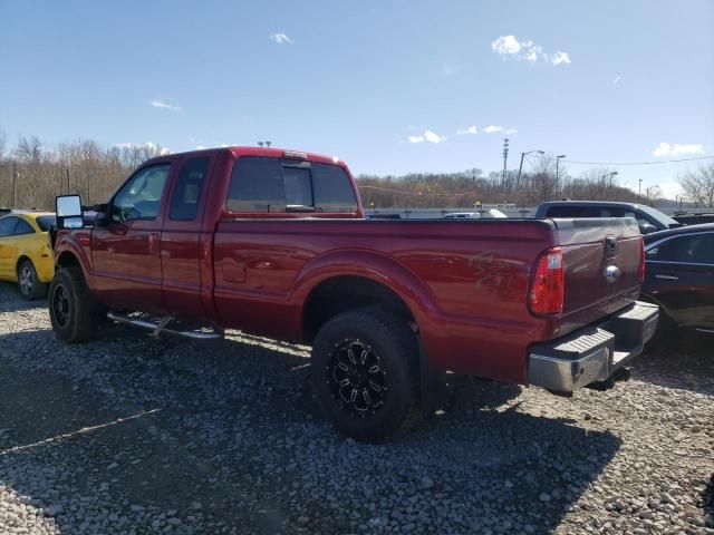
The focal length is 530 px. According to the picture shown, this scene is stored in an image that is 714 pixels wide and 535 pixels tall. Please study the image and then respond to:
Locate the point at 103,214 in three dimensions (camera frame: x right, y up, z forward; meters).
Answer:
(-2.67, 0.56, 5.61)

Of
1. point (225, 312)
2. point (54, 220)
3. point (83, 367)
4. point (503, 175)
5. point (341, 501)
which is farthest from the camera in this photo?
point (503, 175)

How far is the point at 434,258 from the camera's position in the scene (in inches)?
126

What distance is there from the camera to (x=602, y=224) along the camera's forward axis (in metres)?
3.48

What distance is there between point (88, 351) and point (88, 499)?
3.26m

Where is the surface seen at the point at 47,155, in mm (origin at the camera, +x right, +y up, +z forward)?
(-36920, 13371, 63531)

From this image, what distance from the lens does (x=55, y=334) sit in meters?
6.37

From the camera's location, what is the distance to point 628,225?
400 cm

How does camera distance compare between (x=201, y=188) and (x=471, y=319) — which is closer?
(x=471, y=319)

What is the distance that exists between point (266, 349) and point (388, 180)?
224 ft

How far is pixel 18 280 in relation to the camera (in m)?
9.70

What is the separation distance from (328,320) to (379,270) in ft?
3.02

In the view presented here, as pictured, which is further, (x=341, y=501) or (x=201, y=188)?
(x=201, y=188)

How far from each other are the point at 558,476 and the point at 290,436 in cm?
178

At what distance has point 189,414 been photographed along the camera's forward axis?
419cm

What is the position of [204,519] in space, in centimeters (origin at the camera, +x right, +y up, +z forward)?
(-80, -133, 280)

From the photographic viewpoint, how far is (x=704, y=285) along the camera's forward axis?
5555 millimetres

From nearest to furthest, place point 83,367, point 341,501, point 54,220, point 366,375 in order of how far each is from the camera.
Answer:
point 341,501
point 366,375
point 83,367
point 54,220

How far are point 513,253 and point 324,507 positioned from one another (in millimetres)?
1735

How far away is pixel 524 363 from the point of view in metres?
2.96

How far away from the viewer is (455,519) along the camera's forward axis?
278 cm

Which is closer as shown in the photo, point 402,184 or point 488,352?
point 488,352

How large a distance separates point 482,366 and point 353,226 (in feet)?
4.04
